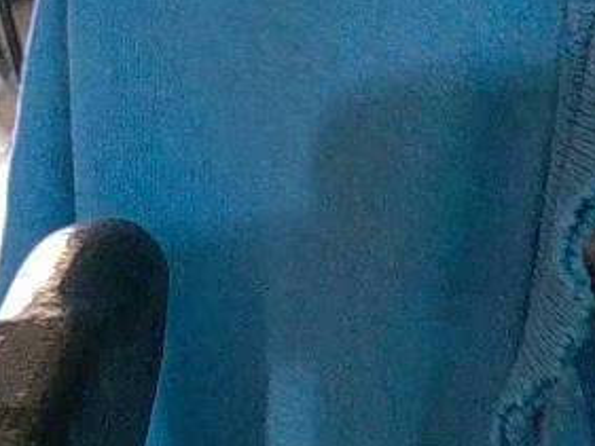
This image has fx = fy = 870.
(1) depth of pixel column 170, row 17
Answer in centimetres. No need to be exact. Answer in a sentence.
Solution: From the viewpoint of this photo, pixel column 170, row 17 is 11 cm away.
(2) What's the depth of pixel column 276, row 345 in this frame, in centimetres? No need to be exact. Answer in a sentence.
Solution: Seen from the camera, pixel column 276, row 345 lies at a depth of 12 cm.
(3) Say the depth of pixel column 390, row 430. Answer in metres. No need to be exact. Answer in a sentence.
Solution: Along the camera's viewing axis, pixel column 390, row 430 is 0.11 m out.
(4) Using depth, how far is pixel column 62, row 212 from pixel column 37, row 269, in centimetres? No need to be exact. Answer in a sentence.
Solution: As the crow flies, pixel column 62, row 212 to pixel column 37, row 269 is 3 cm.
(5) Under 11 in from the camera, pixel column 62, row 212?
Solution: yes
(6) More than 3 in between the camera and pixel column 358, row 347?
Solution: yes
